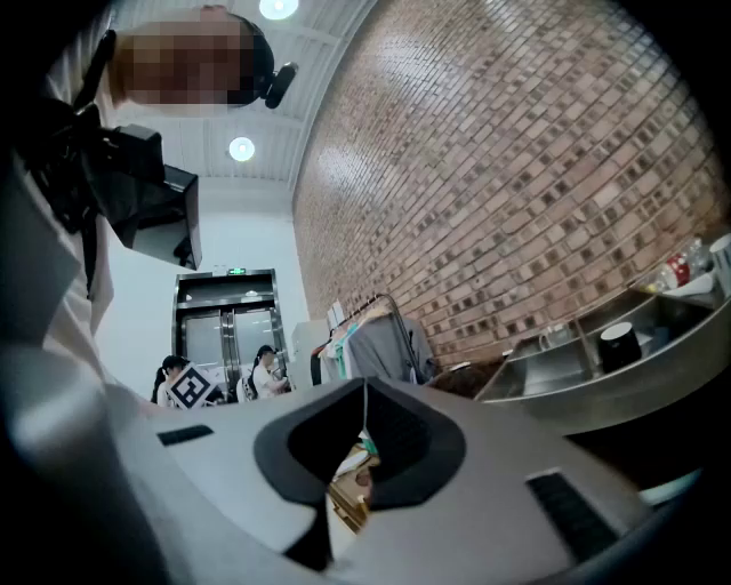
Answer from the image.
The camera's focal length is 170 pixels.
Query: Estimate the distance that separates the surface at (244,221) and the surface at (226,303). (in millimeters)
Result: 2112 mm
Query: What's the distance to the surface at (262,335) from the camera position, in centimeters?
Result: 304.2 cm
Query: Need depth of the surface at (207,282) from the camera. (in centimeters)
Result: 281.3 cm
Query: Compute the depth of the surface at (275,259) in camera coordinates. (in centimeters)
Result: 360.7 cm
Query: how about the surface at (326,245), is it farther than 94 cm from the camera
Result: yes
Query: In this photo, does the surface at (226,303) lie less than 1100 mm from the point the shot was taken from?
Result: no
